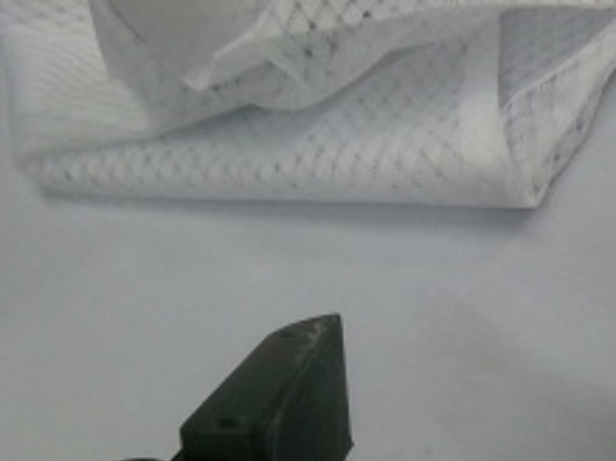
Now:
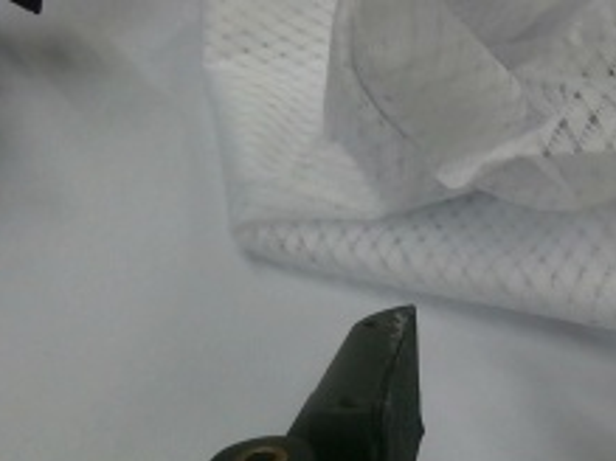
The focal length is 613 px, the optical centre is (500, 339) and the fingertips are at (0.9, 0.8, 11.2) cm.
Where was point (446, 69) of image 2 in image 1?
out of view
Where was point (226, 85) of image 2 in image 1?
[18, 44]
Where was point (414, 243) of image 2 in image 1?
[184, 153]
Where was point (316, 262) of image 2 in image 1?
[100, 186]
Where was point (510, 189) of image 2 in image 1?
[251, 85]
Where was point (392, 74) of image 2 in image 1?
out of view
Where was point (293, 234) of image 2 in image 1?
[76, 162]
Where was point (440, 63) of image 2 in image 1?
out of view
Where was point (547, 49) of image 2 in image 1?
out of view
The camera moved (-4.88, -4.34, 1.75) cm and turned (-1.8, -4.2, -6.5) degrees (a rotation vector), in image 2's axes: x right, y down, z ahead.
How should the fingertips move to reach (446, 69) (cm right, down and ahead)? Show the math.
Match in image 1: out of view, so can't triangulate
Estimated depth ~ 14.0 cm
Right of the camera = (x - centre x) * depth / focal length = (446 - 500) * 14.0 / 613 = -1.2 cm
Down from the camera = (y - centre y) * depth / focal length = (69 - 339) * 14.0 / 613 = -6.2 cm
From the fingertips = (right, down, depth) - fingertips = (-1.2, -6.2, 14.0) - (0.9, 0.8, 11.2) = (-2.1, -7.0, 2.8) cm
Between the fingers? no
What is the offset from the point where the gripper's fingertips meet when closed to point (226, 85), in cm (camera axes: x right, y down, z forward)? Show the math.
Match in image 1: (18, 44)
Lens distortion: small
Without the rotation = (18, 44) rotated by (1.8, 4.2, 6.5) degrees = (115, -13)
Parallax in x = 115 - 226 = -111 px
Pixels from centre = 115 - 500 = -385 px
Depth = (focal length * move right - pixels from centre * move ahead) / parallax = (613 * (-4.88) - (-385) * 1.75) / (-111) = (-2991.44 - (-673.75)) / (-111) = -2317.69 / (-111) = 20.9 cm
Right of the camera ~ -9.5 cm
Down from the camera ~ -8.7 cm
From the fingertips = (right, down, depth) - fingertips = (-9.5, -8.7, 20.9) - (0.9, 0.8, 11.2) = (-10.4, -9.5, 9.7) cm
Between the fingers? no
